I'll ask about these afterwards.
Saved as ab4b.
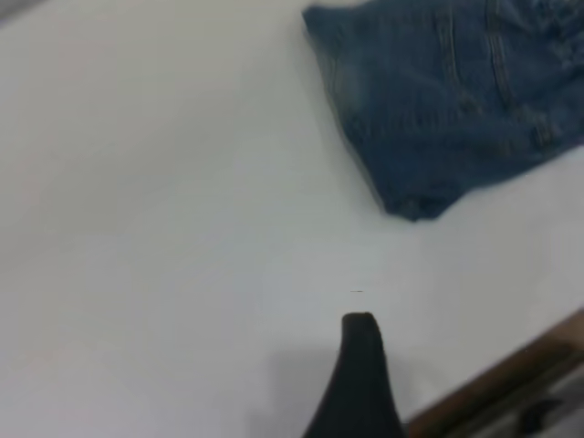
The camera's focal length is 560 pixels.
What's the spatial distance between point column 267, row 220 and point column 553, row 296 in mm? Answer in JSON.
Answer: {"result_mm": 283}
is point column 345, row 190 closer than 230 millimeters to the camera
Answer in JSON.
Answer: {"result": false}
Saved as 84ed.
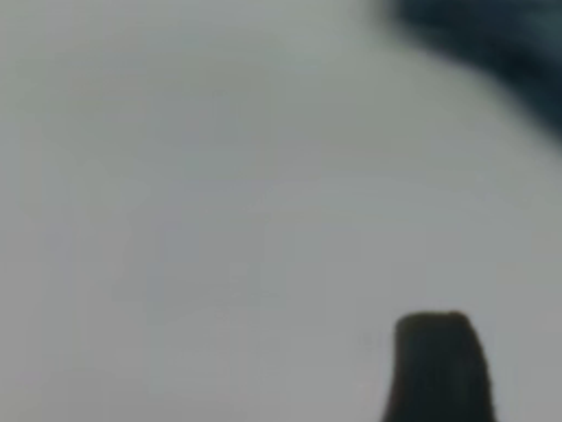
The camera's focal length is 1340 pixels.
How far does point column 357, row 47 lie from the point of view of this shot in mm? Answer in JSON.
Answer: {"result_mm": 415}
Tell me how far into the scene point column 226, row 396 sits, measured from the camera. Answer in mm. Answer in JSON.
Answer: {"result_mm": 391}
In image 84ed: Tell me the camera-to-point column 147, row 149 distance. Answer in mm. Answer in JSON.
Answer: {"result_mm": 409}
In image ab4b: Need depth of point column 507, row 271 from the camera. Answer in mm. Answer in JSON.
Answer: {"result_mm": 541}
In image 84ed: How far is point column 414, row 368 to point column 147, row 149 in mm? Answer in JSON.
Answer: {"result_mm": 301}
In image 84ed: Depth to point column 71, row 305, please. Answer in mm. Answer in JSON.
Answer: {"result_mm": 399}
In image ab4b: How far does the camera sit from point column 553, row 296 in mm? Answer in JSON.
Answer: {"result_mm": 535}
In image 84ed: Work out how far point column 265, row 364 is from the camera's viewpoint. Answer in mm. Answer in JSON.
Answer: {"result_mm": 393}
